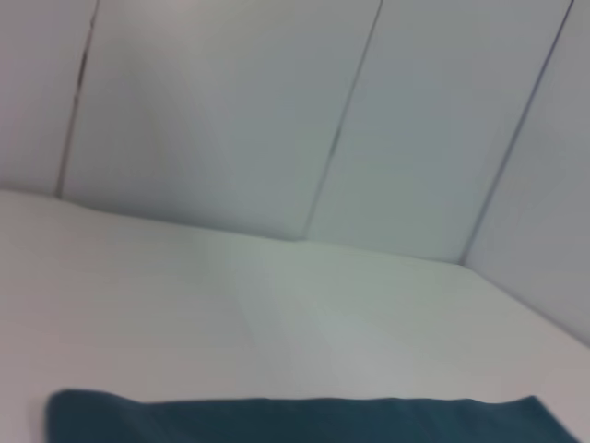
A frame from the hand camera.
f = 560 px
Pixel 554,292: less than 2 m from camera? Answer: yes
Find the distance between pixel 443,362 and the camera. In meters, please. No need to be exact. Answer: around 0.68 m
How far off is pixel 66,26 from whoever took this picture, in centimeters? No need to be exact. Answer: around 69 cm
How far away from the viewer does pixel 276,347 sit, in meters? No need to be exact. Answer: around 0.57 m
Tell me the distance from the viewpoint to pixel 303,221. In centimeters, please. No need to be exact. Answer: around 94 cm
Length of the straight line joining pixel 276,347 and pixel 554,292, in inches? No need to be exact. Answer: around 24 in
